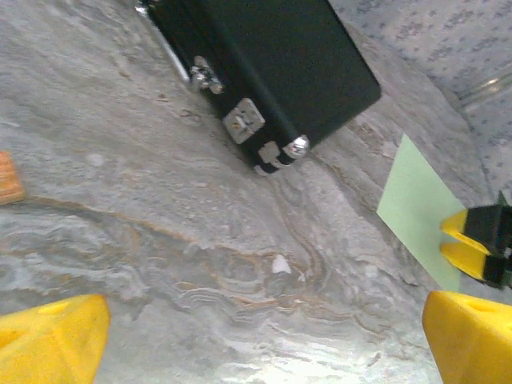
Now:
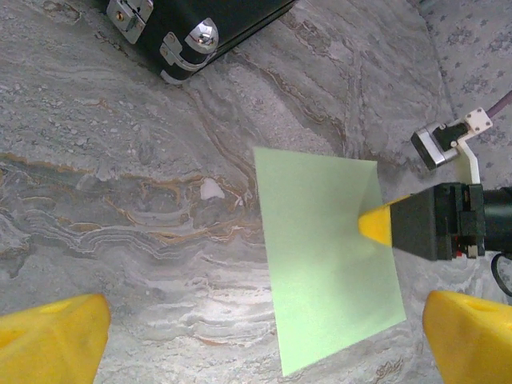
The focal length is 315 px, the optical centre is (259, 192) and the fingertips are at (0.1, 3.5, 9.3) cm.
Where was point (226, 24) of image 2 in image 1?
[314, 136]
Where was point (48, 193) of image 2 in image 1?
[165, 255]
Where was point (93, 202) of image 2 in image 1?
[194, 266]
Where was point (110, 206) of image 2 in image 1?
[206, 270]
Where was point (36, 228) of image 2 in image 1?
[153, 282]
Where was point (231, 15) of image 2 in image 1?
[319, 129]
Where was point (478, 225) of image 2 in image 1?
out of view
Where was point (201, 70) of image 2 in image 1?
[286, 167]
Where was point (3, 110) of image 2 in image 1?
[145, 188]
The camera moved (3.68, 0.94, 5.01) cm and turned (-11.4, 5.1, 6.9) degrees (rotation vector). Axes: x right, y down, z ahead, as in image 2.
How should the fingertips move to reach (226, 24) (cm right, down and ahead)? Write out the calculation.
In image 1: (314, 136)
Lens distortion: small
Without the rotation = (314, 136) rotated by (11.4, -5.1, -6.9) degrees = (277, 64)
Disparity in x = 277 - 226 = 51 px
Pixels from centre = 277 - 259 = 18 px
Depth = (focal length * move right - pixels from centre * move ahead) / disparity = (315 * 3.68 - 18 * 5.01) / 51 = (1159.2 - 90.18) / 51 = 1069.02 / 51 = 21.0 cm
Right of the camera = (x - centre x) * depth / focal length = (226 - 259) * 21.0 / 315 = -2.2 cm
Down from the camera = (y - centre y) * depth / focal length = (24 - 192) * 21.0 / 315 = -11.2 cm
From the fingertips = (right, down, depth) - fingertips = (-2.2, -11.2, 21.0) - (0.1, 3.5, 9.3) = (-2.3, -14.7, 11.7) cm
Between the fingers? no
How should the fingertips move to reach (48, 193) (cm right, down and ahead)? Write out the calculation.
In image 1: (165, 255)
Lens distortion: small
Without the rotation = (165, 255) rotated by (11.4, -5.1, -6.9) degrees = (141, 205)
Disparity in x = 141 - 48 = 93 px
Pixels from centre = 141 - 259 = -118 px
Depth = (focal length * move right - pixels from centre * move ahead) / disparity = (315 * 3.68 - (-118) * 5.01) / 93 = (1159.2 - (-591.18)) / 93 = 1750.38 / 93 = 18.8 cm
Right of the camera ~ -12.8 cm
Down from the camera ~ 0.0 cm
From the fingertips = (right, down, depth) - fingertips = (-12.8, 0.0, 18.8) - (0.1, 3.5, 9.3) = (-12.9, -3.5, 9.5) cm
Between the fingers? no
